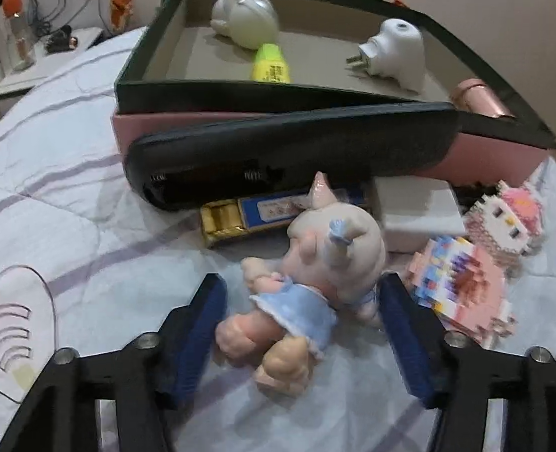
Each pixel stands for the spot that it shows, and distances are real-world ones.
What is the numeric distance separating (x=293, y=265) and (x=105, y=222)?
8.7 centimetres

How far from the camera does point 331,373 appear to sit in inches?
4.20

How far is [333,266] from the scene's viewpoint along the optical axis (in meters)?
0.10

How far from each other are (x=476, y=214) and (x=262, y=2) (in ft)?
0.74

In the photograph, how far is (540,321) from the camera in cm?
12.7

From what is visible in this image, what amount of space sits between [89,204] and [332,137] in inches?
4.50

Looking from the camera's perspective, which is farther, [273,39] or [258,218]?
[273,39]

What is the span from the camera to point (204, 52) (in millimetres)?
222

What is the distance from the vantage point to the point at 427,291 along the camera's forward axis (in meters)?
0.11

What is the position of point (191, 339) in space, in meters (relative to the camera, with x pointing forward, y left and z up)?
(0.083, 0.025, -0.033)

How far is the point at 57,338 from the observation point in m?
0.09

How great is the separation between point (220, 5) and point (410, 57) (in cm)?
17.2

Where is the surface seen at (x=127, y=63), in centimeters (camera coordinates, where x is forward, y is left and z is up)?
(10.6, 6.5, 6.7)

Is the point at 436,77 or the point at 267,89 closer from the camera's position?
the point at 267,89

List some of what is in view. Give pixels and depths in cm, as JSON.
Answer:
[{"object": "blue dress", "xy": [306, 292], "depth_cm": 10.0}, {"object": "black case", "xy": [291, 152], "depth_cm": 11.2}]

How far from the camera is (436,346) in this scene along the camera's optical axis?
0.07m

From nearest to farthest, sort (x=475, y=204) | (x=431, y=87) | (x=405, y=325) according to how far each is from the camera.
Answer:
1. (x=405, y=325)
2. (x=475, y=204)
3. (x=431, y=87)

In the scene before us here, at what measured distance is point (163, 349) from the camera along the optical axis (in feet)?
0.25
